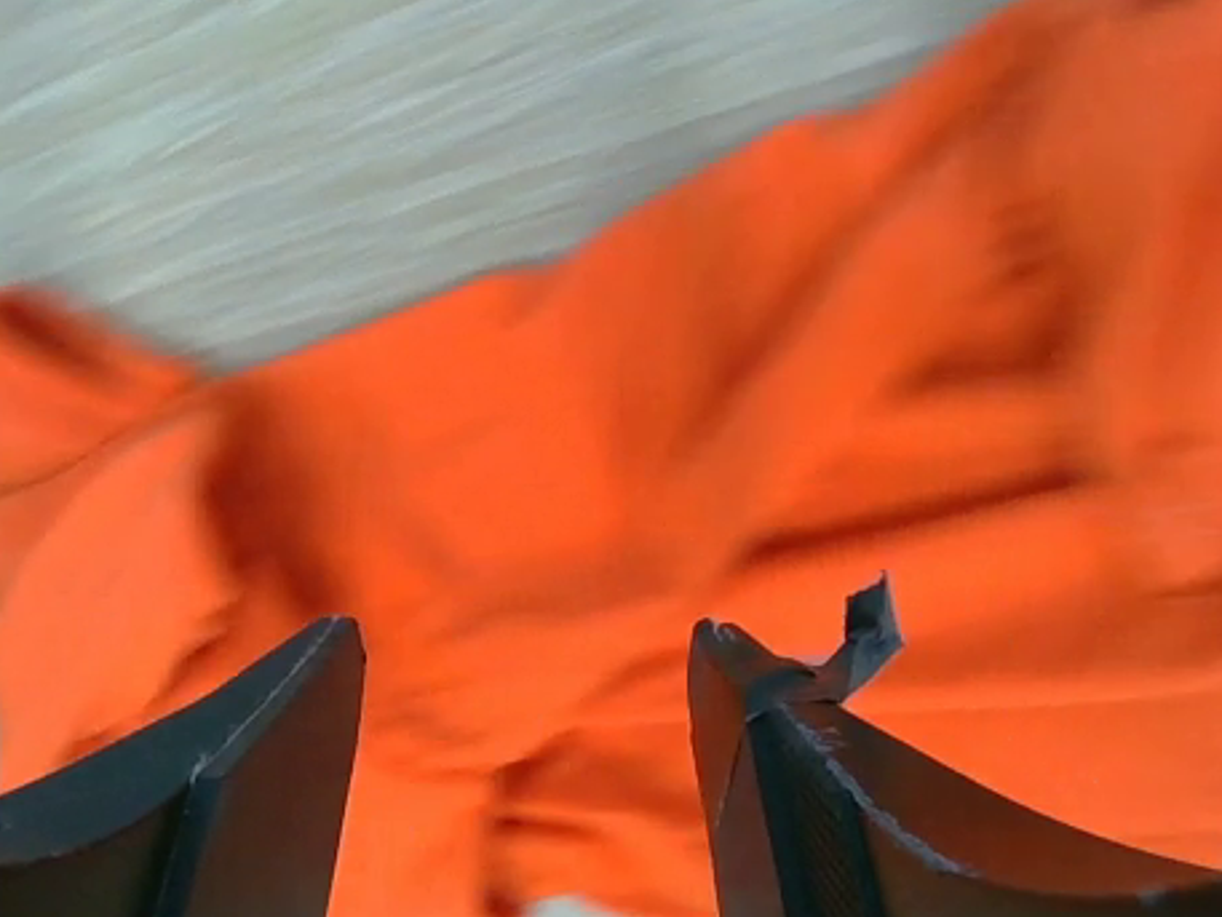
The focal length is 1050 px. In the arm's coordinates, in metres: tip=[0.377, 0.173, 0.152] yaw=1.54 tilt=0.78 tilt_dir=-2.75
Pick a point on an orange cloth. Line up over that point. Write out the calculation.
Orange cloth: pixel (1028, 332)
Where the gripper would land: (712, 519)
Error right in the picture ≈ 0.069 m
Error up in the picture ≈ 0.046 m
Picture right, in the arm's axes = (cos(yaw), sin(yaw)) = (cos(1.54), sin(1.54)) = (0.031, 1.000)
Picture up, in the arm's axes = (-sin(yaw), cos(yaw)) = (-1.000, 0.031)
Move = error right × picture right + error up × picture up = 0.069 × (0.031, 1.000) + 0.046 × (-1.000, 0.031) = (-0.044, 0.070) m
Target = tip + move = (0.377, 0.173) + (-0.044, 0.070) = (0.333, 0.243) m
Distance to move = √((-0.044)² + 0.070²) = 0.083 m
Lined up already (within 0.02 m)? 0.083 ≥ 0.02, so no
